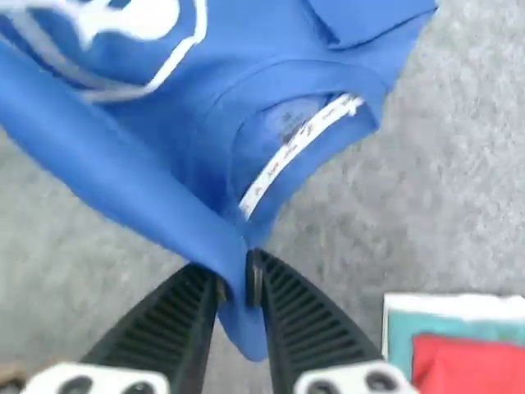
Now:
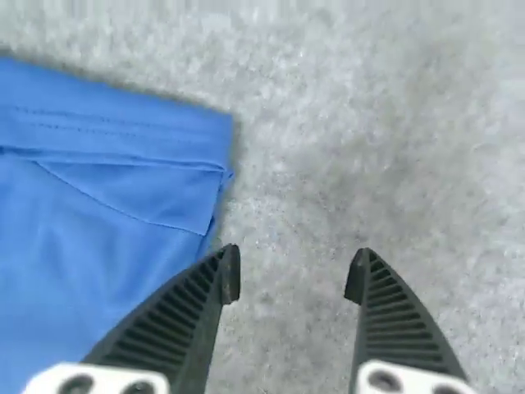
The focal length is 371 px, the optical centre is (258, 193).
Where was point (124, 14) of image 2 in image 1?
out of view
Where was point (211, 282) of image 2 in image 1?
on the gripper
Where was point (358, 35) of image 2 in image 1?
out of view
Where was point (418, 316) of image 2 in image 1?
on the gripper
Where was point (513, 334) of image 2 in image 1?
out of view
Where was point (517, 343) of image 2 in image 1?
out of view
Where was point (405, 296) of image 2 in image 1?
on the gripper
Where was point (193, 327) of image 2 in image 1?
on the gripper
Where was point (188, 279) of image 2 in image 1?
on the gripper
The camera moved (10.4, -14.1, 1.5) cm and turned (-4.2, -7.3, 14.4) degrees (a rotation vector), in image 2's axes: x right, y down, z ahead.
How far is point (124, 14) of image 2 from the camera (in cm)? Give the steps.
In image 1: out of view, so can't triangulate
Estimated depth: about 17.9 cm
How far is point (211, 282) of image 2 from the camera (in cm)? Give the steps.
In image 1: it moves with the camera, so can't triangulate
Estimated depth: about 11.6 cm
